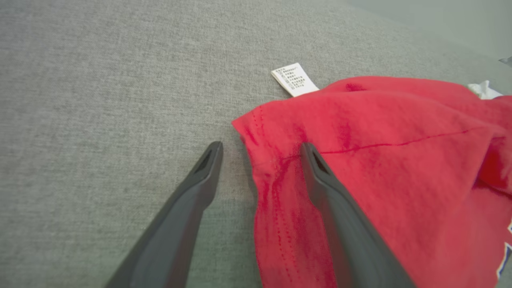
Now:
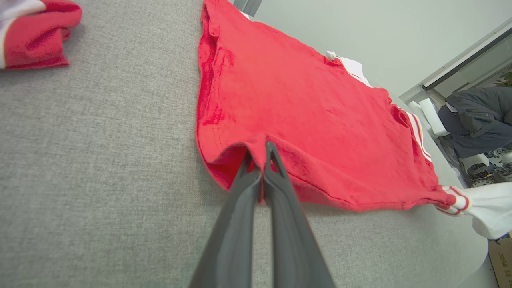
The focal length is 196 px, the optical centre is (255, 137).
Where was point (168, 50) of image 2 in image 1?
[62, 164]
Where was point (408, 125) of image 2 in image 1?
out of view
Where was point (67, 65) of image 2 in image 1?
out of view
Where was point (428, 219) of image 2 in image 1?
out of view
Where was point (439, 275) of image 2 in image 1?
out of view
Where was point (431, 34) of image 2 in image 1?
out of view
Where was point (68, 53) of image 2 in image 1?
out of view
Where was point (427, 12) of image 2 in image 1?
out of view
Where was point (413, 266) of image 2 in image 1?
out of view
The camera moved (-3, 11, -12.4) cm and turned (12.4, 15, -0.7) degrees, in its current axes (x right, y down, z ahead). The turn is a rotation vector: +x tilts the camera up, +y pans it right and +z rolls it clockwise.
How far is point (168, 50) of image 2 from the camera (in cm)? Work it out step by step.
In image 1: (62, 164)
Lens distortion: too large to triangulate
Estimated depth ≈ 18.2 cm
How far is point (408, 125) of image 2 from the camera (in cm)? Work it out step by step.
In image 1: out of view, so can't triangulate
Estimated depth ≈ 36.6 cm
